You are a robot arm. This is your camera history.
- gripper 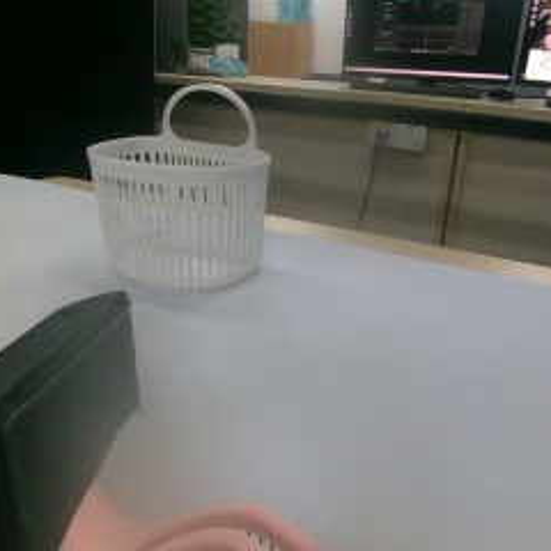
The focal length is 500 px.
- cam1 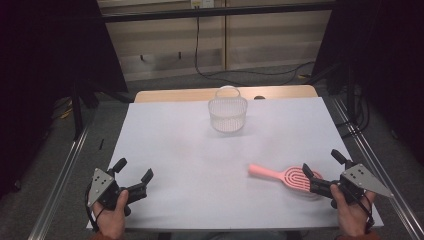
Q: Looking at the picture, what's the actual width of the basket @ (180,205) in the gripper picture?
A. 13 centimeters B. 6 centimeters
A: A
